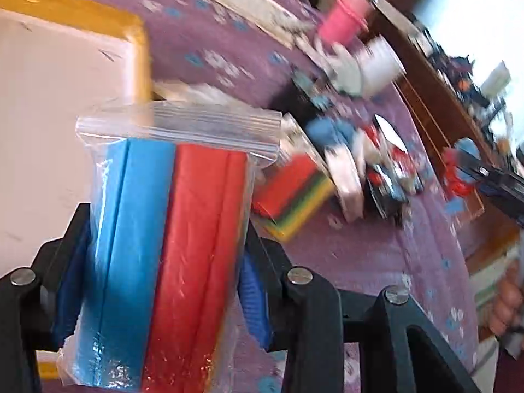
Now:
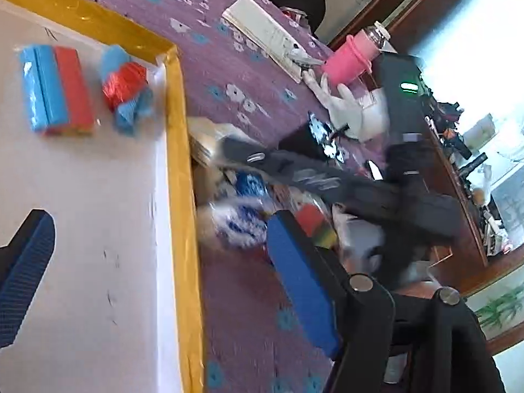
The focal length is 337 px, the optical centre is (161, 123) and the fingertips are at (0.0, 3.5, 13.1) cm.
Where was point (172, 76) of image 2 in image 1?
[139, 46]
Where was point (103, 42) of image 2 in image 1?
[75, 27]
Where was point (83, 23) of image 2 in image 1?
[54, 12]
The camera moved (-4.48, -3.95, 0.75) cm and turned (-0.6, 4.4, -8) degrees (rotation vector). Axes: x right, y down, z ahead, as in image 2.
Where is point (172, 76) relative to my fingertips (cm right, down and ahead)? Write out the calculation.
In image 1: (139, 46)
Lens distortion: small
With the camera's turn undone = (139, 46) rotated by (0.6, -4.4, 8) degrees = (124, 38)
Disparity in x = 124 - 172 = -48 px
Pixels from centre = 124 - 161 = -37 px
Depth = (focal length · move right - pixels from centre · move ahead) / disparity = (337 · (-4.48) - (-37) · 0.75) / (-48) = (-1509.76 - (-27.75)) / (-48) = -1482.01 / (-48) = 30.9 cm
Right of the camera = (x - centre x) · depth / focal length = (172 - 161) · 30.9 / 337 = 1.0 cm
Down from the camera = (y - centre y) · depth / focal length = (76 - 123) · 30.9 / 337 = -4.3 cm
Offset = (right, down, depth) - fingertips = (1.0, -4.3, 30.9) - (0.0, 3.5, 13.1) = (1.0, -7.8, 17.8) cm
Would the fingertips close on that exact spot? no
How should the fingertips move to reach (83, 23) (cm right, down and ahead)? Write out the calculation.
In image 1: (54, 12)
Lens distortion: too large to triangulate
Depth ≈ 30.5 cm
Right of the camera ≈ -7.4 cm
Down from the camera ≈ -9.6 cm
Offset = (right, down, depth) - fingertips = (-7.4, -9.6, 30.5) - (0.0, 3.5, 13.1) = (-7.4, -13.1, 17.4) cm
Would the fingertips close on that exact spot? no
